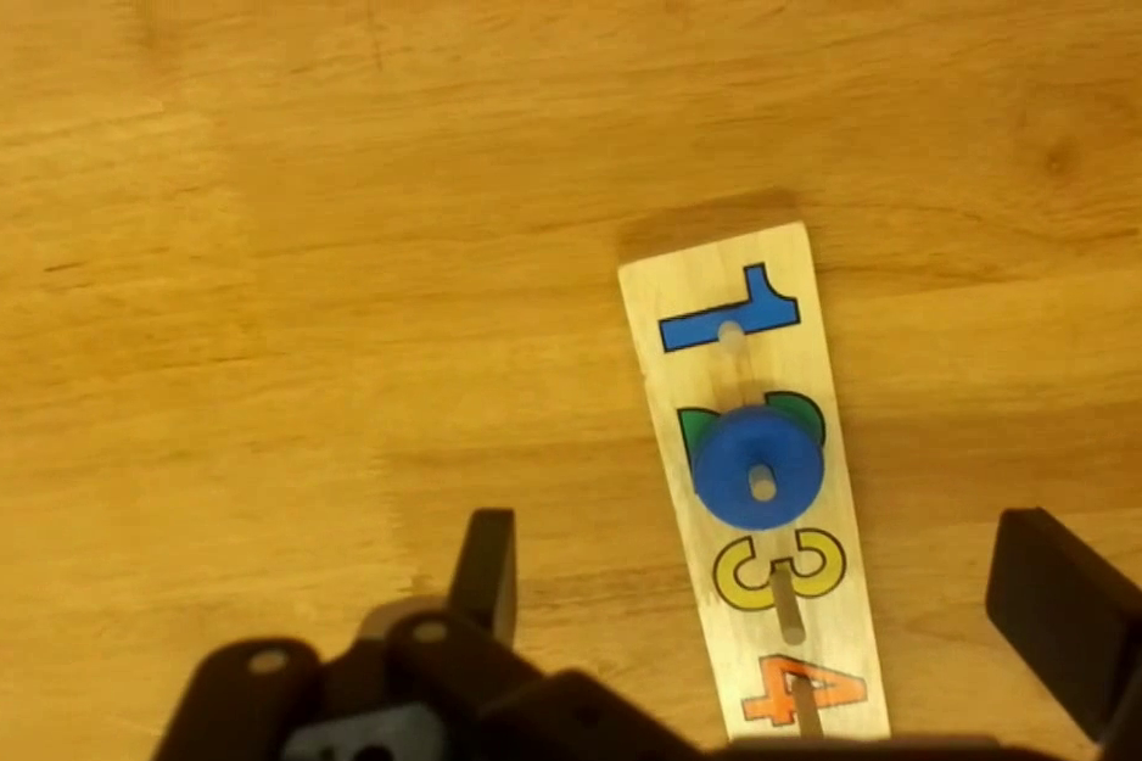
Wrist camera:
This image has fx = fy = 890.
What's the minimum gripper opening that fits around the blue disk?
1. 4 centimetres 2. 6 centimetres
1
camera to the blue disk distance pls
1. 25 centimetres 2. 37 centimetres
1
